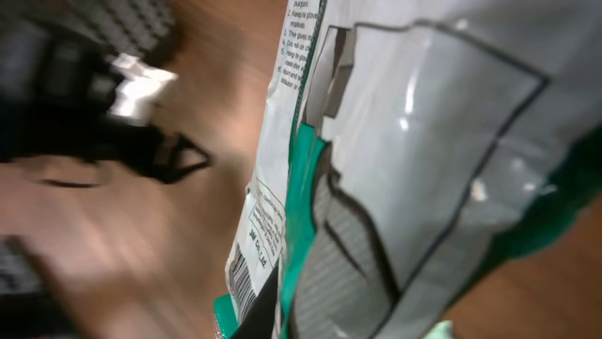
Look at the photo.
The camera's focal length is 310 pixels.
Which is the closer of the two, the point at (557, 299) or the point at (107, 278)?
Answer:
the point at (557, 299)
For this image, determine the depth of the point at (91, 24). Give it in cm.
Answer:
46.5 cm
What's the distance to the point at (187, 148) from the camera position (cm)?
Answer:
38.4 cm
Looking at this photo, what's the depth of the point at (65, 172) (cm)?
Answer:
53.4 cm
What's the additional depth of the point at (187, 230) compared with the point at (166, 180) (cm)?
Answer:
10.8 cm
